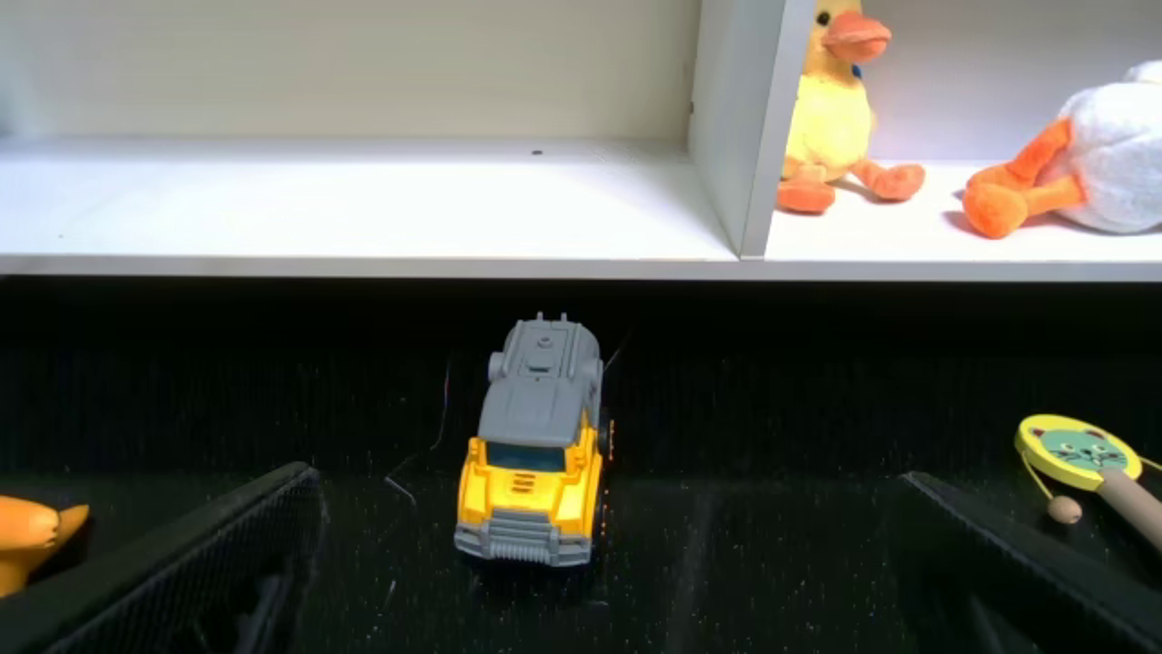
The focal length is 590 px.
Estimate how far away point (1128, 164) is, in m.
0.289
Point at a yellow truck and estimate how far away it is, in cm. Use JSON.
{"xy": [531, 507], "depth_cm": 23.3}
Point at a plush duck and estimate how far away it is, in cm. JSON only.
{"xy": [832, 120], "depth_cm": 33.2}
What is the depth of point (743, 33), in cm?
30.2
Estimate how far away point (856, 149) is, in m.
0.337
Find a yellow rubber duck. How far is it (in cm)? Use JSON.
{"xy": [39, 529], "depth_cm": 21.0}
